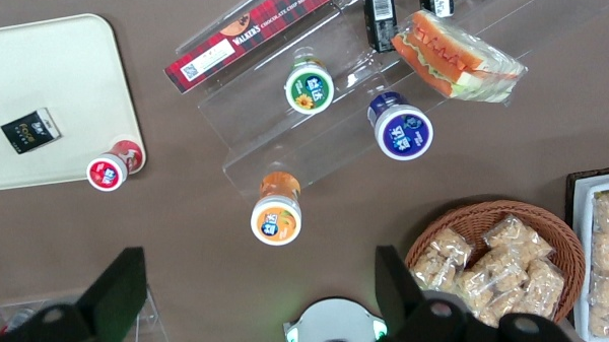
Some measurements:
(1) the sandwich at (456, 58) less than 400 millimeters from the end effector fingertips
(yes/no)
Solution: yes
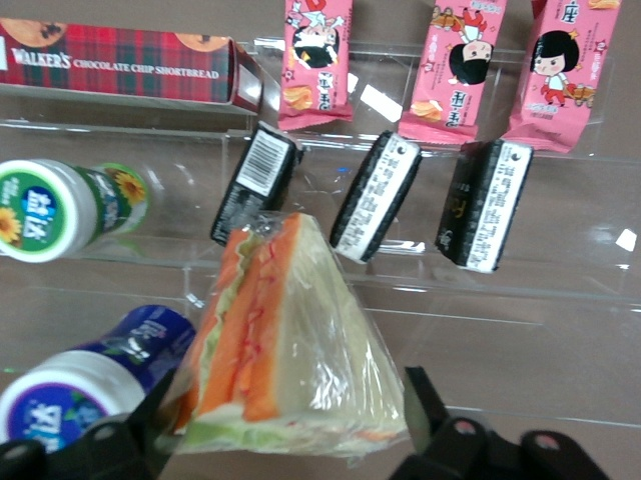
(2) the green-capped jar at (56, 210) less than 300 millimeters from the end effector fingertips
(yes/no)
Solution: yes
